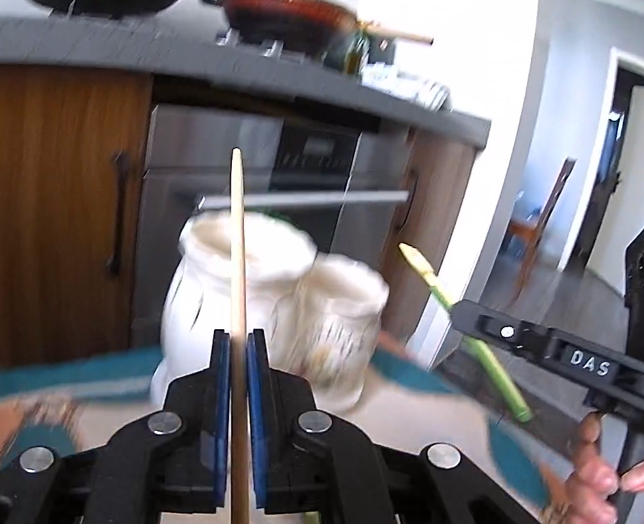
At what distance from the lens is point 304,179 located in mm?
643

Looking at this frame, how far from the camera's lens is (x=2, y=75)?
0.261 meters

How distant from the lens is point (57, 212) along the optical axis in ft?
1.202

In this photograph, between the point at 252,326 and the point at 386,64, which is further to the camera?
the point at 386,64

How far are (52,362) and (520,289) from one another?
8.387 ft

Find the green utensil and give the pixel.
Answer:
(496,374)

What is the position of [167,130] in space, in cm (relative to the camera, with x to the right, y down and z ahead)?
(-17.3, -15.3, 42.8)

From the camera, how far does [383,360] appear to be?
1.456 feet

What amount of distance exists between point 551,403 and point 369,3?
1721 millimetres

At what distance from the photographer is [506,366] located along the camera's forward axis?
5.370 feet

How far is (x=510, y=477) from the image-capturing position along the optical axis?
313 mm

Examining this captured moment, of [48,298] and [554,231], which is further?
[554,231]

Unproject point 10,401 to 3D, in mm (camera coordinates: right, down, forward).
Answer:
(-226, 111, 229)

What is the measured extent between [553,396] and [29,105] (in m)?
1.935

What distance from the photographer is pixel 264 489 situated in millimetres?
69

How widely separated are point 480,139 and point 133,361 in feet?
3.617

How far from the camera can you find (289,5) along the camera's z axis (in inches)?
27.95

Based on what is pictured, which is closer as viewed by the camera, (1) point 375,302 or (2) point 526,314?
(1) point 375,302

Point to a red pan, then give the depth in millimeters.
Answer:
(286,11), 721 millimeters

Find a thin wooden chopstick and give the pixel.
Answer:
(236,240)
